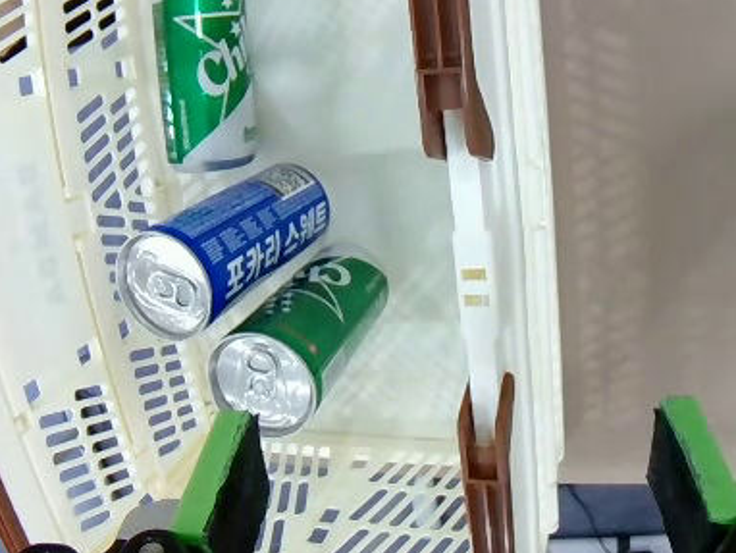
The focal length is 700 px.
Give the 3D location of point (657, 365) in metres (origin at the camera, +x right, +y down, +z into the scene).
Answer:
(0.166, 0.053, 0.378)

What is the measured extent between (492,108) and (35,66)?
10.42 inches

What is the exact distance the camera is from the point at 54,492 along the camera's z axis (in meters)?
0.34

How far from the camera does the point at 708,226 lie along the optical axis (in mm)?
341

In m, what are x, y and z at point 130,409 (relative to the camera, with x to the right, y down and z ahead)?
(-0.145, 0.081, 0.403)

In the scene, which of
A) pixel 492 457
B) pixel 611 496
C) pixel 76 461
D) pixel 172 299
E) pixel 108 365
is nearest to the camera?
pixel 492 457

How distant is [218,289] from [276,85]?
5.78 inches

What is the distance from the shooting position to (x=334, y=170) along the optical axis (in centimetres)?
39.9

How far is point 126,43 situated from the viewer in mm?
393

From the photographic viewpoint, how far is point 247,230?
12.84 inches

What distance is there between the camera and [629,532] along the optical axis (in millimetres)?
1419

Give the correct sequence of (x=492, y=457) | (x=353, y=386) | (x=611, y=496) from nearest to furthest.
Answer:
1. (x=492, y=457)
2. (x=353, y=386)
3. (x=611, y=496)

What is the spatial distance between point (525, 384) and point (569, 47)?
0.19 m

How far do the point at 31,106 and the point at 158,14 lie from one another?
0.276 ft

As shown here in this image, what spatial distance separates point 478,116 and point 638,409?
0.950ft

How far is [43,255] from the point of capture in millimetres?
338

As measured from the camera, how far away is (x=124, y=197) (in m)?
0.40

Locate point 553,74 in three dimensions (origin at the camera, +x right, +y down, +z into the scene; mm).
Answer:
(95, -104, 340)

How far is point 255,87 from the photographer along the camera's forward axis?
0.40 m

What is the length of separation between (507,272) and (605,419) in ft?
0.80

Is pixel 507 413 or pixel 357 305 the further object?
pixel 357 305

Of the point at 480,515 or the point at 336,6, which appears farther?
the point at 336,6

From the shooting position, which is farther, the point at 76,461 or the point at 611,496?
the point at 611,496
